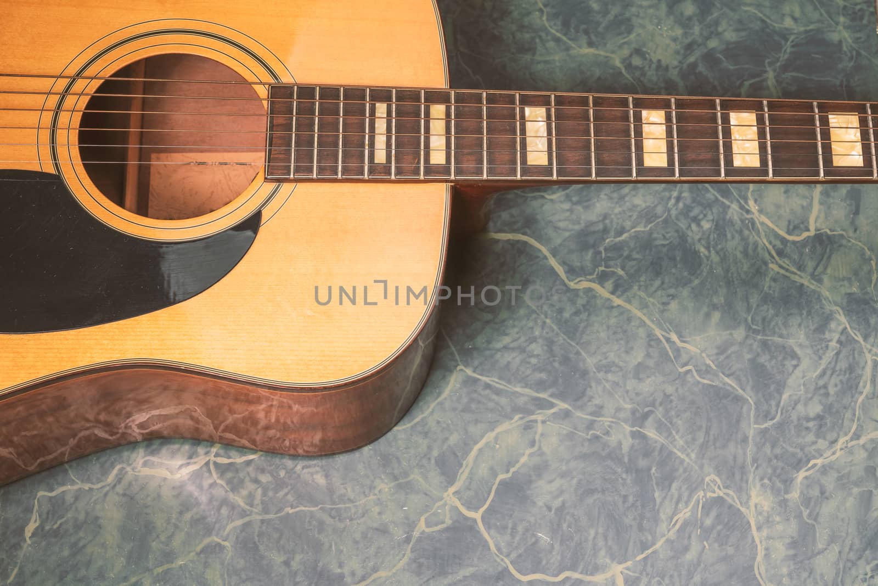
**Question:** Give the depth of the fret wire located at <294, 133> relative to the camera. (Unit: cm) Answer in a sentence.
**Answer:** Measured from the camera, the fret wire located at <294, 133> is 40.2cm away.

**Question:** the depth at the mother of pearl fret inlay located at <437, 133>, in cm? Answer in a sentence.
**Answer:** Measured from the camera, the mother of pearl fret inlay located at <437, 133> is 40.4cm away.

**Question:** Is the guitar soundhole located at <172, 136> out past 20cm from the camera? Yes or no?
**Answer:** Yes.

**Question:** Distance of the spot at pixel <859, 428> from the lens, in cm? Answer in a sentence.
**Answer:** The distance between the lens and the spot at pixel <859, 428> is 47.9cm.

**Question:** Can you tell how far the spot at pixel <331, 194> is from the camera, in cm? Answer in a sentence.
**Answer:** Judging by eye, the spot at pixel <331, 194> is 39.9cm from the camera.

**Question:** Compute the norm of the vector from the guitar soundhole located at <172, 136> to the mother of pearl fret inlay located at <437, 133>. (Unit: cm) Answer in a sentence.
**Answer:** In the real scene, the guitar soundhole located at <172, 136> and the mother of pearl fret inlay located at <437, 133> are separated by 16.6cm, point to point.

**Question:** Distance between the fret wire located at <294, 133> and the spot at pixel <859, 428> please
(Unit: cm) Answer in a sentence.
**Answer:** Measured in 3D, the distance from the fret wire located at <294, 133> to the spot at pixel <859, 428> is 40.4cm.

